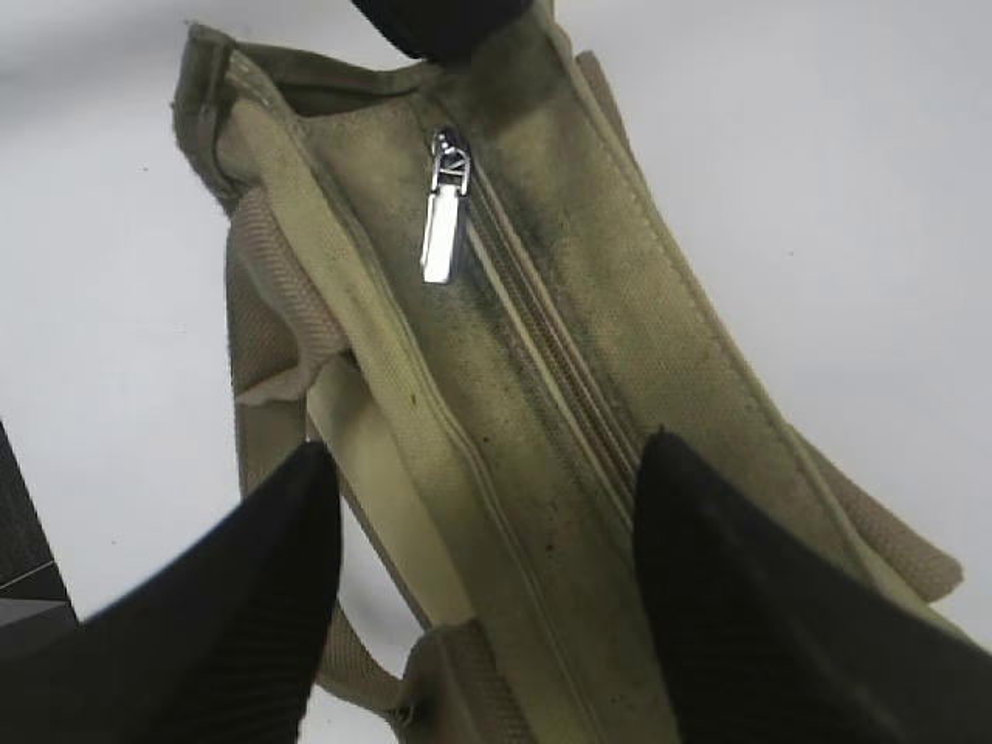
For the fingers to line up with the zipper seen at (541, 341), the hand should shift 0.013m right.
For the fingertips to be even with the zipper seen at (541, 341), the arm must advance 0.068m.
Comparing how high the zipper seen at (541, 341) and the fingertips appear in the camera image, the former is higher.
